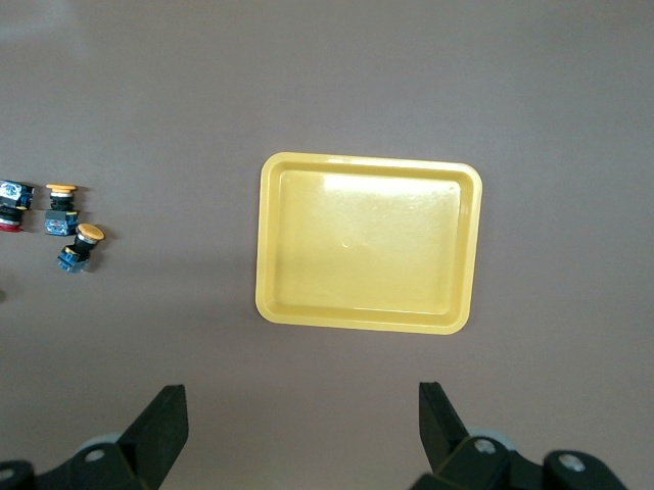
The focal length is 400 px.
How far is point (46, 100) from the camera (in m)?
0.621
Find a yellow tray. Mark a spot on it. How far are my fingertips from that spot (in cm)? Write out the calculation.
Where the fingertips would meet: pixel (303, 390), depth ≈ 16.4 cm
Yellow tray: pixel (369, 239), depth ≈ 63.0 cm
Ahead = object depth − fingertip depth = 63.0 − 16.4 = 46.6 cm
Right of the fingertips ≈ 7.4 cm
Down from the fingertips ≈ -7.1 cm
Total distance = √(ahead² + right² + down²) = √(46.6² + 7.4² + (-7.1)²) = 47.7 cm
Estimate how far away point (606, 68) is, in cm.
59.1
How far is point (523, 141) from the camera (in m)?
0.606
